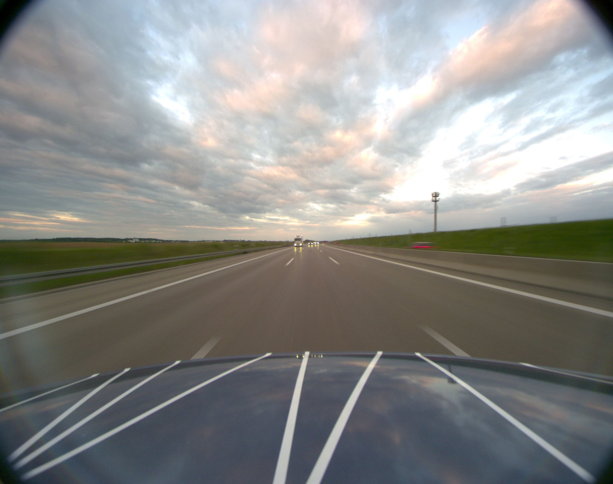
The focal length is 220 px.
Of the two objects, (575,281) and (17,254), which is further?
(17,254)

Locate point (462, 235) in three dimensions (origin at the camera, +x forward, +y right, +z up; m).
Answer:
(44.24, 31.82, 1.90)

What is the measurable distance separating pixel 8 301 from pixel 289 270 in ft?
33.2

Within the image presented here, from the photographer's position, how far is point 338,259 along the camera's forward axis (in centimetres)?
1885

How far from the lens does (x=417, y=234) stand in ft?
216

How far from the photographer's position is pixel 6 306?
628 cm

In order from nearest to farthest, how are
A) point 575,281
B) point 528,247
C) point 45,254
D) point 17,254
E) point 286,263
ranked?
point 575,281, point 17,254, point 45,254, point 286,263, point 528,247

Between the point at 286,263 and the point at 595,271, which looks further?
the point at 286,263

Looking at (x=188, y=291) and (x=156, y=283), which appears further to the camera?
(x=156, y=283)

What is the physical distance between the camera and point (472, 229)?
43953mm

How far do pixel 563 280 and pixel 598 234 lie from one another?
97.3ft

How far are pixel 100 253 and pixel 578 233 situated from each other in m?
45.2

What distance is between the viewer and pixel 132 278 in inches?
423

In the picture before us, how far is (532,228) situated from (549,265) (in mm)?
35617

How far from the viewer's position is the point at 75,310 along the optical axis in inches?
228

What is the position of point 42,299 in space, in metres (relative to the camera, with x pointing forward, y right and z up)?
(7.12, -8.76, -1.82)

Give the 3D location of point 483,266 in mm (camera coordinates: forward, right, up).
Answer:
(8458, 6917, -859)

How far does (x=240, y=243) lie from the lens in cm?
3905

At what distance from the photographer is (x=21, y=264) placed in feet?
29.4

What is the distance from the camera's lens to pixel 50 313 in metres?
5.58

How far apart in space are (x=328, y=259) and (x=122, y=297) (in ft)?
47.3

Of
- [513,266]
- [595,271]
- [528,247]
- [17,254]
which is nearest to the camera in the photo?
[595,271]

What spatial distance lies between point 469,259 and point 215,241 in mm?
29300
